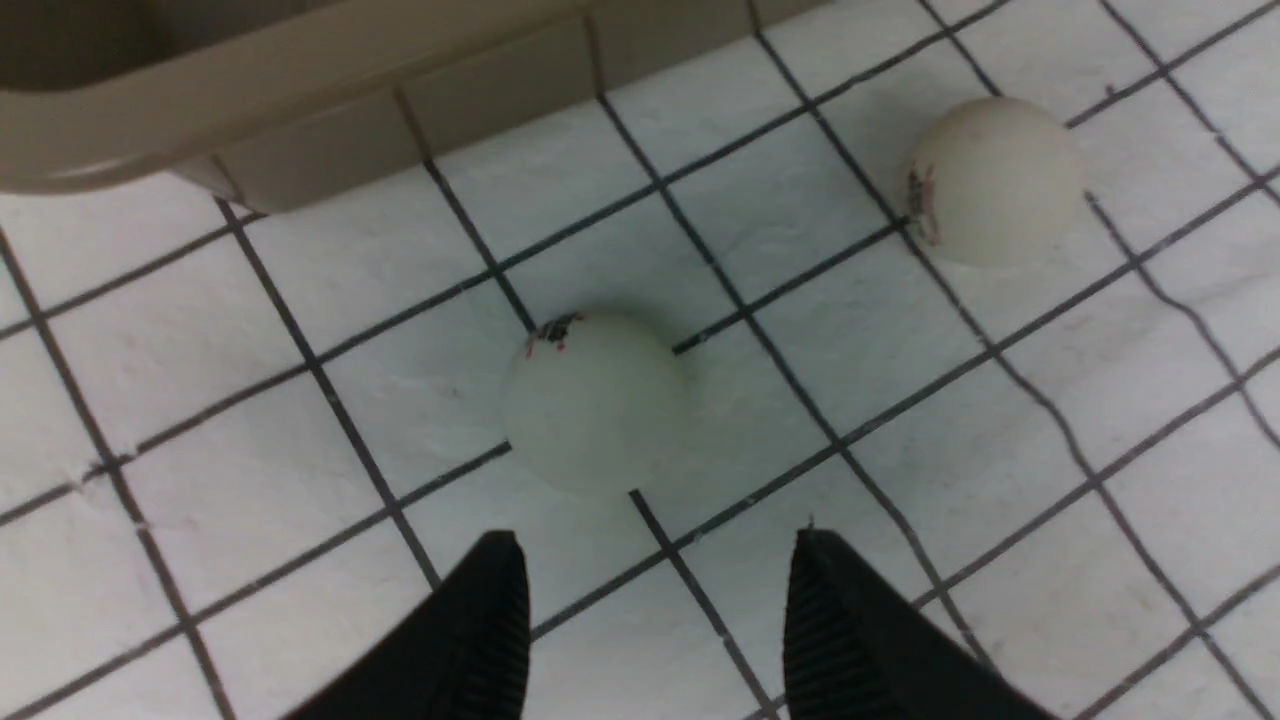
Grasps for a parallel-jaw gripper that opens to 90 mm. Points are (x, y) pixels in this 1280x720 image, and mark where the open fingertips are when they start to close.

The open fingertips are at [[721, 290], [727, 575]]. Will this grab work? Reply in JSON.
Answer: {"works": false, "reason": "slips"}

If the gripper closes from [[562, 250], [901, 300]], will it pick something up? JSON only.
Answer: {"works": false, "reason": "misses"}

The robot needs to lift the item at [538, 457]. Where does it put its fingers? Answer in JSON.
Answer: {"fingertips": [[453, 402], [725, 441]]}

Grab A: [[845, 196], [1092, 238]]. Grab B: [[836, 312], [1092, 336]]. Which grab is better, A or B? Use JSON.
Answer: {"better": "A", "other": "misses"}

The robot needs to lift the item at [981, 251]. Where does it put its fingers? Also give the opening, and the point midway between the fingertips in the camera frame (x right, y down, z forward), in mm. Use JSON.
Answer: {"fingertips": [[874, 130], [1067, 290]], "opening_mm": 62, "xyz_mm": [82, -41, 229]}

